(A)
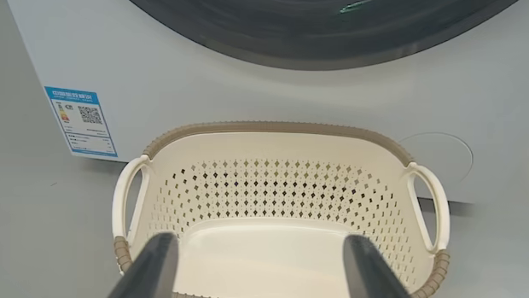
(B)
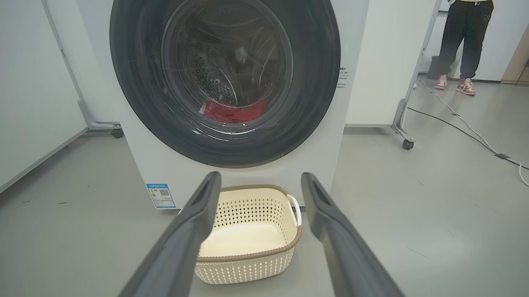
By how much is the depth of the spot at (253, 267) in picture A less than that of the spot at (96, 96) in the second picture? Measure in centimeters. 61.8 centimetres
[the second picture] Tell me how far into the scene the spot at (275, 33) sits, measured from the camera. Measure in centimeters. 42.4 centimetres
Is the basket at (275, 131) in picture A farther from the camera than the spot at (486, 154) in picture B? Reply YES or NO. NO
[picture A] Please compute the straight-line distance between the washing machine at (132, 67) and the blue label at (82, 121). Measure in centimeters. 12.5 centimetres
